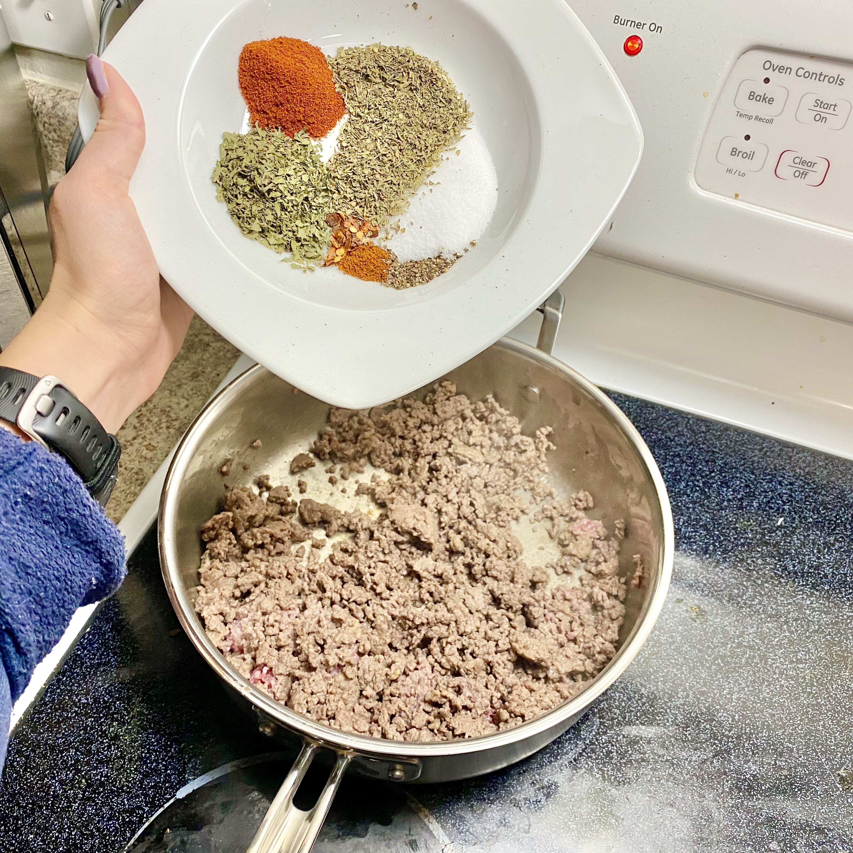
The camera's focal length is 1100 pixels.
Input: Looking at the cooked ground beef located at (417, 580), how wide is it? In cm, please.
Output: about 20.4 cm
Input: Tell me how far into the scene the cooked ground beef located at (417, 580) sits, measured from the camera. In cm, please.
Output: about 54.3 cm
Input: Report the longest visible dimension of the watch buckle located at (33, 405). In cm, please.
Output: about 2.5 cm
